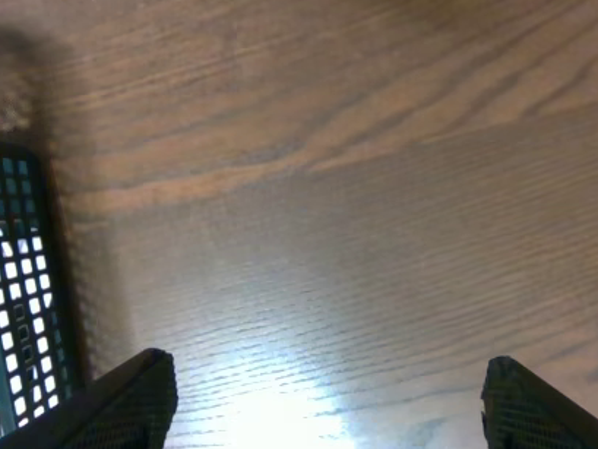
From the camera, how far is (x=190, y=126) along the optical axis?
1.040 ft

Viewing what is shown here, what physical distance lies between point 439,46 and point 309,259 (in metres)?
0.161

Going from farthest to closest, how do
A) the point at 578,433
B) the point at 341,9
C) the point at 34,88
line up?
the point at 34,88 → the point at 341,9 → the point at 578,433

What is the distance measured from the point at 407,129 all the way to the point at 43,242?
0.247 meters

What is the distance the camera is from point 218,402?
0.330 meters

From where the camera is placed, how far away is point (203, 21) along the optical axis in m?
0.310

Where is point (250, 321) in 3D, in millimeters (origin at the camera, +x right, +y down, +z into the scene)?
(-32, 65, 323)

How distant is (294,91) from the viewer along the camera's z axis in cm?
30.8

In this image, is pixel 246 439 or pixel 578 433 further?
pixel 246 439

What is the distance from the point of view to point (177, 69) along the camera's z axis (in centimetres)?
31.5

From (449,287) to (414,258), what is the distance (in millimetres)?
30

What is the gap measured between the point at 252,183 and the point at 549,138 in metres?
0.194

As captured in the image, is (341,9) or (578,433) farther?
(341,9)

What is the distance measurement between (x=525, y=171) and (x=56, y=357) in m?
0.321

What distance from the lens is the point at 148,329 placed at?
1.087ft

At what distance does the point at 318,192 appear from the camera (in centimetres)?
31.1

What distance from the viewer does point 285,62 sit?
1.007ft

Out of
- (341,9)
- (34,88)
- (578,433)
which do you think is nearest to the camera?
(578,433)

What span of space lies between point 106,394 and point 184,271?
25.4 centimetres

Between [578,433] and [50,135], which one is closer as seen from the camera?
[578,433]

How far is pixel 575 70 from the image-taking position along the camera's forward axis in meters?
0.288

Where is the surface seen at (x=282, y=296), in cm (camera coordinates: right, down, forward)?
(-1.0, 4.8, 31.9)

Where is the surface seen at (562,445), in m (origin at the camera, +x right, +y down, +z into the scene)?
(0.037, 0.031, 0.064)
